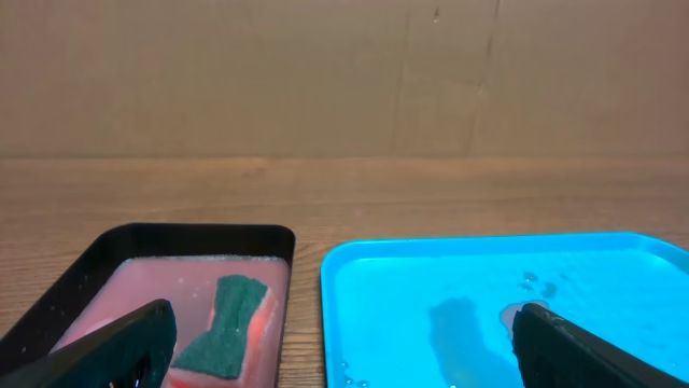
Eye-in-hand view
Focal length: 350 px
Along the approach vector, what's the offset from the TCP to the green sponge? Answer: roughly 9 cm
Sideways move to line up with the green sponge, please. Answer: 9 cm to the left
Which side of the fingers is the light blue plate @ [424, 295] on, and how far over? Answer: 8 cm to the right
